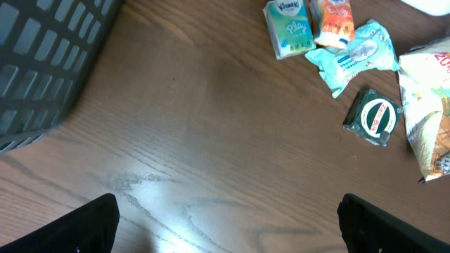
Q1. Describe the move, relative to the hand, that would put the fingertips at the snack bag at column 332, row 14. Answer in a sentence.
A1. Travel 0.134 m right, 0.074 m up and 0.251 m forward.

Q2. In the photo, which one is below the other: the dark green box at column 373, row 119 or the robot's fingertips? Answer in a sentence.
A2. The robot's fingertips appear below the dark green box at column 373, row 119 in the photo.

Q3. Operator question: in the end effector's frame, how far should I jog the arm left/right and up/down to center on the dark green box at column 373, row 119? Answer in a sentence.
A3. The in-plane displacement from the gripper axis to the dark green box at column 373, row 119 amounts to 0.209 m right and 0.060 m down.

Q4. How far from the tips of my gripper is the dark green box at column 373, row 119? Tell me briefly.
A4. 0.313 m.

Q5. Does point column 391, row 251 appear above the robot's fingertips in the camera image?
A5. No.

